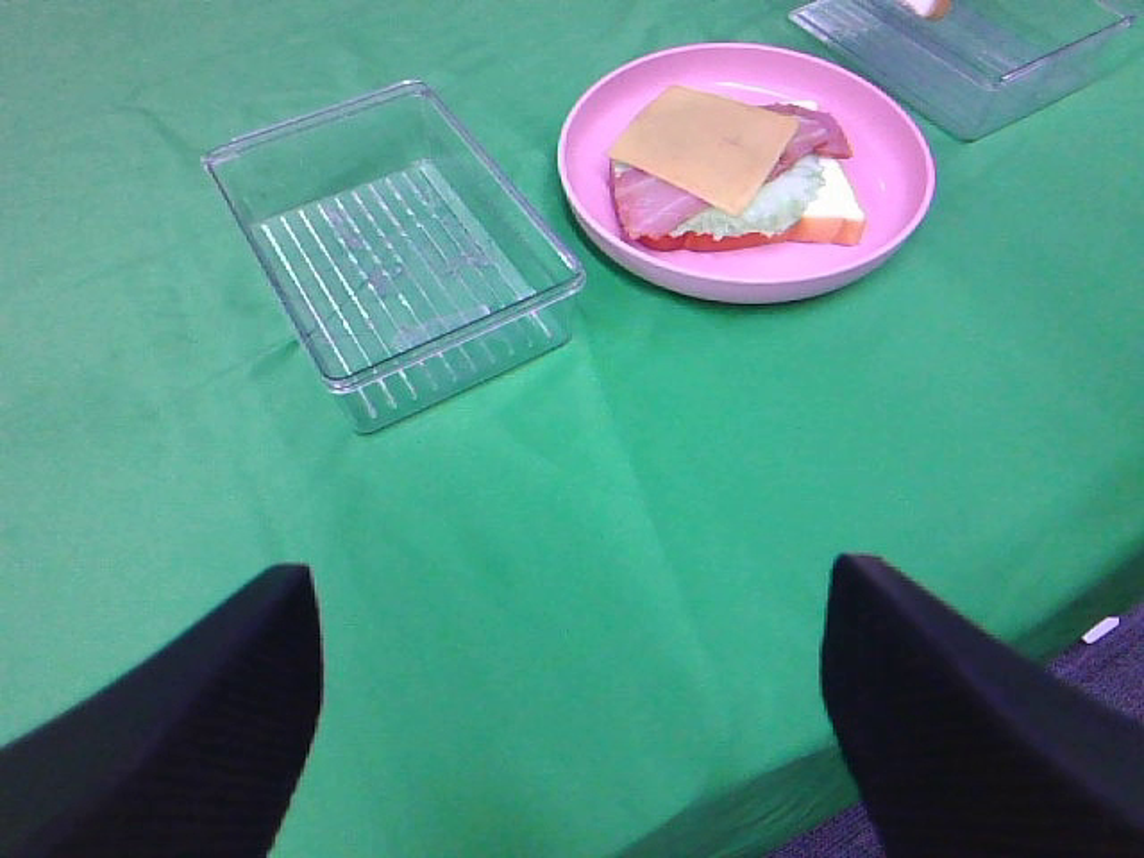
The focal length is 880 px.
I'm curious how wide the sandwich near (712, 170) is. Measure in centimetres. Answer: Around 13.3 centimetres across.
